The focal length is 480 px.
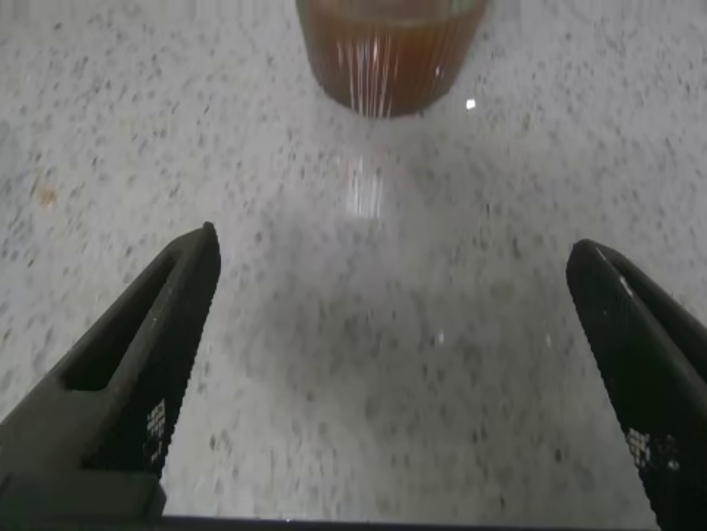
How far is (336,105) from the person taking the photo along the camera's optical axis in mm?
217

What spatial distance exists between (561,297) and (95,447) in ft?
0.578

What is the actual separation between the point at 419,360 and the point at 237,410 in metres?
0.072

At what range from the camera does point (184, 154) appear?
21.0 cm

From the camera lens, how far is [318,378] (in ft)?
0.607

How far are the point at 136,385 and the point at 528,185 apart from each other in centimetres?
17.9

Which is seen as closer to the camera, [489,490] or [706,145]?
[489,490]

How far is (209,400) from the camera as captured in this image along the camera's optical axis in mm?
183

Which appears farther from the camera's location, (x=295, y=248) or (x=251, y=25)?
(x=251, y=25)

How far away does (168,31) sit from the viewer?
0.227 meters

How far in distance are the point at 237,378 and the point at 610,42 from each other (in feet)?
0.747

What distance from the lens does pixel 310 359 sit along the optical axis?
18.7cm

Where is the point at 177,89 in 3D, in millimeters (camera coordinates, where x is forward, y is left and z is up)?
(219, 81, 81)

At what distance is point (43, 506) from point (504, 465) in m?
0.158

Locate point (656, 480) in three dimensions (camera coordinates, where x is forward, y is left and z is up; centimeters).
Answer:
(8.6, -5.5, -3.9)

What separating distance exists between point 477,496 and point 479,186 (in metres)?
0.123

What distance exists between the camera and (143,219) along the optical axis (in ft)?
0.663

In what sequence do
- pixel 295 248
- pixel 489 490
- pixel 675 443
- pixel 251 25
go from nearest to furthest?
1. pixel 675 443
2. pixel 489 490
3. pixel 295 248
4. pixel 251 25

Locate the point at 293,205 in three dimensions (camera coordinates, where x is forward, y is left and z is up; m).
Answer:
(0.204, 0.025, 0.025)

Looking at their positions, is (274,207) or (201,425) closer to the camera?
(201,425)

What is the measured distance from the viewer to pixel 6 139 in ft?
0.694

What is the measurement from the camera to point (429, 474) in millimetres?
176

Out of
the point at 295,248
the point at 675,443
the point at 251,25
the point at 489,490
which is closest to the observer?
the point at 675,443
